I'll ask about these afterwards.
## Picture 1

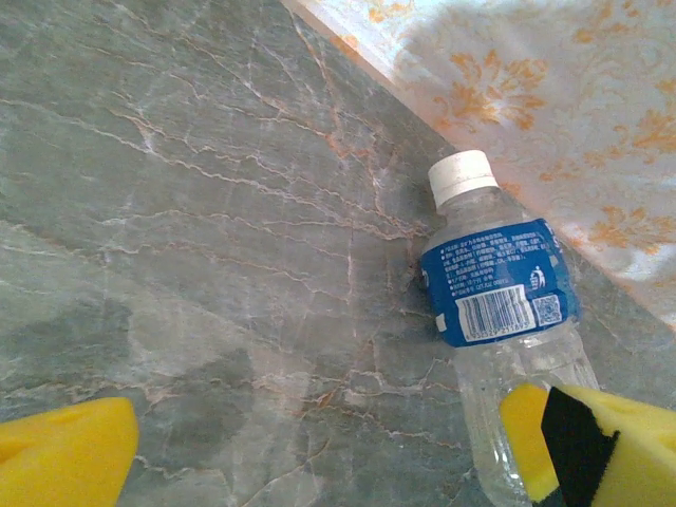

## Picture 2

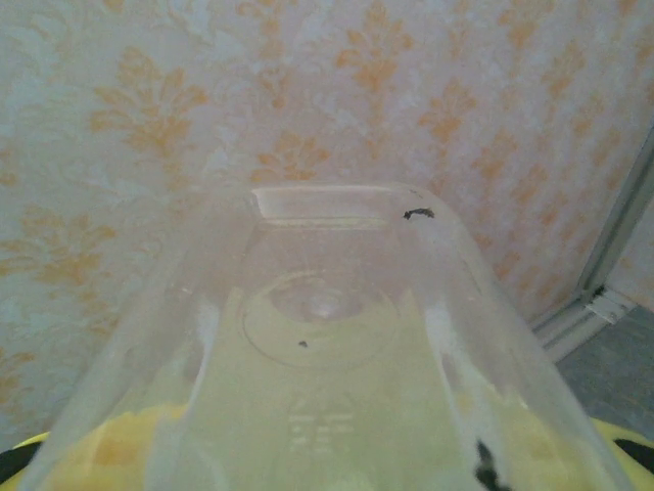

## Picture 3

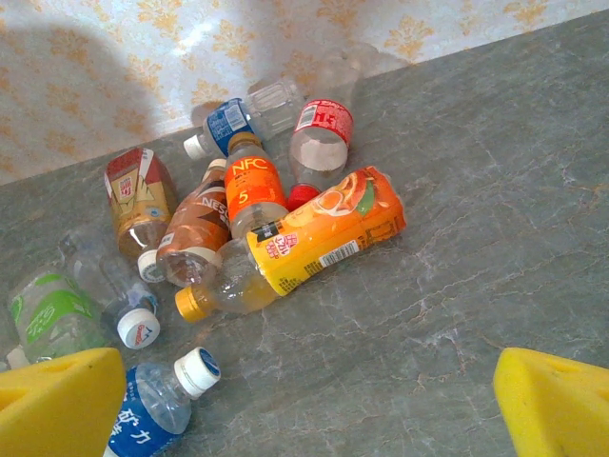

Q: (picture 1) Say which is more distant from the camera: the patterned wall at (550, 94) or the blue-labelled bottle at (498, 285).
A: the patterned wall
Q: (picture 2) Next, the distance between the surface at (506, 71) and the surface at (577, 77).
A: approximately 4.6 inches
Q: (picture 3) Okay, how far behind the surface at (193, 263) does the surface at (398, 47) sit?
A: approximately 5.7 inches
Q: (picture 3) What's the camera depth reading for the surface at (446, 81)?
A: approximately 17.7 inches
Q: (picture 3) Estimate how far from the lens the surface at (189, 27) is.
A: approximately 18.5 inches
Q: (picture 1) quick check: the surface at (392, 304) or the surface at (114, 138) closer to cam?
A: the surface at (114, 138)
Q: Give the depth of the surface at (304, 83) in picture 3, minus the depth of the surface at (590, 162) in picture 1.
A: 11.3 inches
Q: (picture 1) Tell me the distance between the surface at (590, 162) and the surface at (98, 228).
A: approximately 9.9 inches
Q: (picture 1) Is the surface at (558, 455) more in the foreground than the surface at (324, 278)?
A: yes
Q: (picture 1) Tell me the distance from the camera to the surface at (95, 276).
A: approximately 5.7 inches
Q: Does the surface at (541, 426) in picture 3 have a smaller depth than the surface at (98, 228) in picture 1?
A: yes
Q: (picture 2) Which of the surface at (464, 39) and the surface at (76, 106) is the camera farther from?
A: the surface at (464, 39)
